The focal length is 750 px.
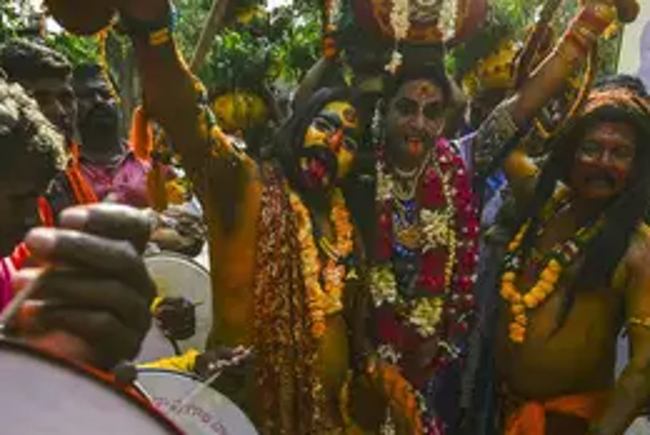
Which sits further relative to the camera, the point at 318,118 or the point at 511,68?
the point at 511,68

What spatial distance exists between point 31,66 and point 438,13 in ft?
7.58

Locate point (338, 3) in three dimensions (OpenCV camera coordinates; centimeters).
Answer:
(7, -91, 335)

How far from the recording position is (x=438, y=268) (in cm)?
335

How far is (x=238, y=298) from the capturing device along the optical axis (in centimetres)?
325

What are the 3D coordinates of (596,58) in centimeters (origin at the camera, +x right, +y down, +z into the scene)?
(133, -76, 367)

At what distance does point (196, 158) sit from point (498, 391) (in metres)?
2.07

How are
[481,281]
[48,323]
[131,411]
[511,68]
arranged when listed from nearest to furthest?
[131,411] < [48,323] < [481,281] < [511,68]

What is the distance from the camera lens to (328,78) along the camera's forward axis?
3.35m

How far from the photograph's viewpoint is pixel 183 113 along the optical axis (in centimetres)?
274

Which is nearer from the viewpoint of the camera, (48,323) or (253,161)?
(48,323)

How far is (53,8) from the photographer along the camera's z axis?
2.36 meters

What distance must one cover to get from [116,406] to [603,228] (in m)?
2.96

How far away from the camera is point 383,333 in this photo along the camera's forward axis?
10.7ft

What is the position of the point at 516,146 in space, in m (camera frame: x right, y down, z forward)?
(1.04, -0.37, 4.04)

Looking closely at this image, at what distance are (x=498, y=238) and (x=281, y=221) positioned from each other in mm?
1540

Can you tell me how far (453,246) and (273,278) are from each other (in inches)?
33.9

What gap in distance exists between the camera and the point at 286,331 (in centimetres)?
309

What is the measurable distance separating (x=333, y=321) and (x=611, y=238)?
1360 mm

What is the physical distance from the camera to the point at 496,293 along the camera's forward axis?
385 centimetres

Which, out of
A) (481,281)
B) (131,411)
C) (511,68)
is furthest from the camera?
(511,68)

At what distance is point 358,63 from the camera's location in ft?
10.7

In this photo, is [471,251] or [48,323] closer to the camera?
[48,323]
